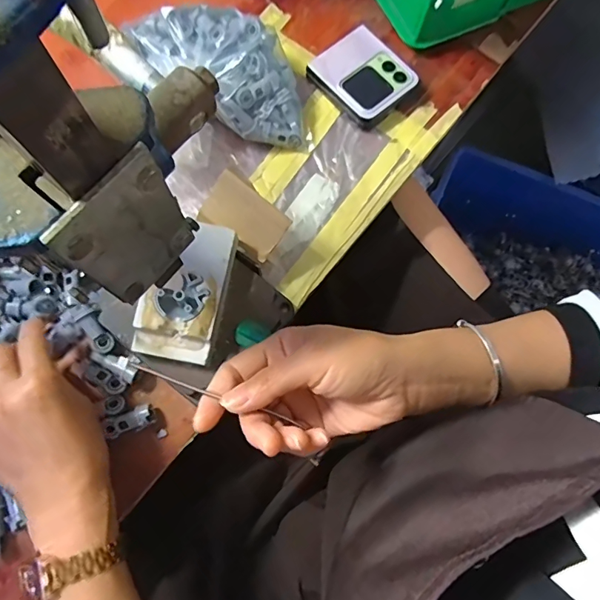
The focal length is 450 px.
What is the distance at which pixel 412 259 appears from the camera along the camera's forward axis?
1.556 feet

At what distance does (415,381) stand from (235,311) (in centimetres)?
16.1

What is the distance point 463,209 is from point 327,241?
76.2 cm

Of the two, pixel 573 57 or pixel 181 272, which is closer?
pixel 181 272

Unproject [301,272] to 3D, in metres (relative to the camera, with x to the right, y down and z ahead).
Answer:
(0.001, -0.025, 0.403)

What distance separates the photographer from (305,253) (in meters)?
0.407

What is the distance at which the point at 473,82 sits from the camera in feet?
1.556

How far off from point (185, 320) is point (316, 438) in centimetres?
14.2

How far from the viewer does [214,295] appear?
340 millimetres

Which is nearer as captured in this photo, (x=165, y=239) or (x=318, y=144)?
(x=165, y=239)

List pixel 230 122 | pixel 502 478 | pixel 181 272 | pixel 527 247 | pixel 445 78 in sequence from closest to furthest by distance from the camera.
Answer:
1. pixel 502 478
2. pixel 181 272
3. pixel 230 122
4. pixel 445 78
5. pixel 527 247

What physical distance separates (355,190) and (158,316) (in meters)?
0.217

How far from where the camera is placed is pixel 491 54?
486mm

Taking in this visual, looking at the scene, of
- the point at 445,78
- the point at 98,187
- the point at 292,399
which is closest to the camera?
the point at 98,187

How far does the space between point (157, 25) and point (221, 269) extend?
0.260 metres

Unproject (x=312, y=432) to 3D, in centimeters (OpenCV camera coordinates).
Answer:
(0.7, 7.5, 25.3)

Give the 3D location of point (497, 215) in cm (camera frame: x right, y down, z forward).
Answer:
(46.5, -19.8, 105.1)

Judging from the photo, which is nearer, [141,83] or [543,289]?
[141,83]

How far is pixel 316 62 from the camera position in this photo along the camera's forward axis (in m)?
0.450

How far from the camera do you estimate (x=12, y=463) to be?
11.16 inches

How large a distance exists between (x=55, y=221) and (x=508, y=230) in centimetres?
112.2

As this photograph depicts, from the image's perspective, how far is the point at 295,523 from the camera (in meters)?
0.444

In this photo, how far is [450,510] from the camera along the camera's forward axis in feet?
0.732
